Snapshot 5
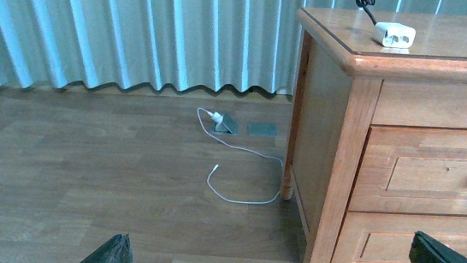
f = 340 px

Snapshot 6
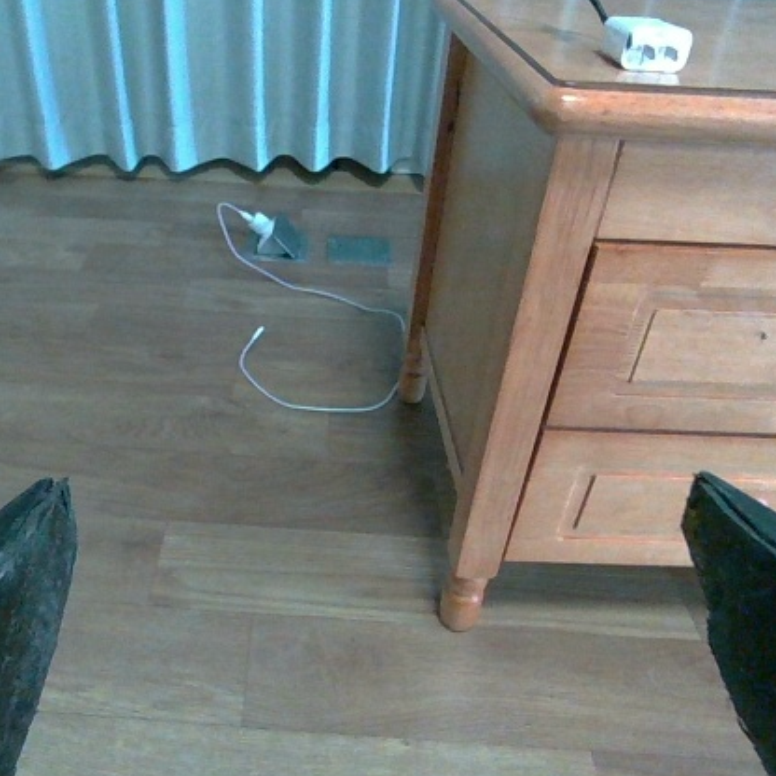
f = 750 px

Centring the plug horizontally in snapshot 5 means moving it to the left.
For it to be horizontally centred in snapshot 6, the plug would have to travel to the left.
